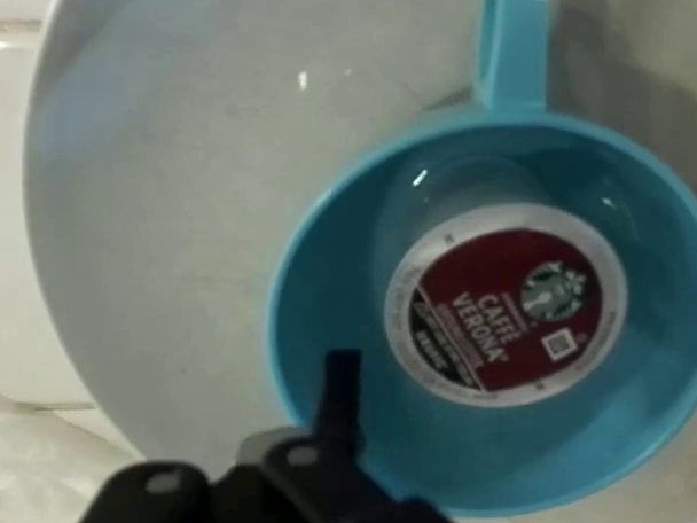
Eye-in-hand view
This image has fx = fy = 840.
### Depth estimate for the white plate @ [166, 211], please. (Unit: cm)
22 centimeters

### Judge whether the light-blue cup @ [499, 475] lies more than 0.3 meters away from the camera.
no

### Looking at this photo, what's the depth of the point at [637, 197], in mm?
174 millimeters

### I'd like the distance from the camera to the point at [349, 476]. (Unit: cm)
11 centimeters

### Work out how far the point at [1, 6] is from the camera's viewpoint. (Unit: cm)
21 centimeters

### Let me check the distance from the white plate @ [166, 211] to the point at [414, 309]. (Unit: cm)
8 centimeters

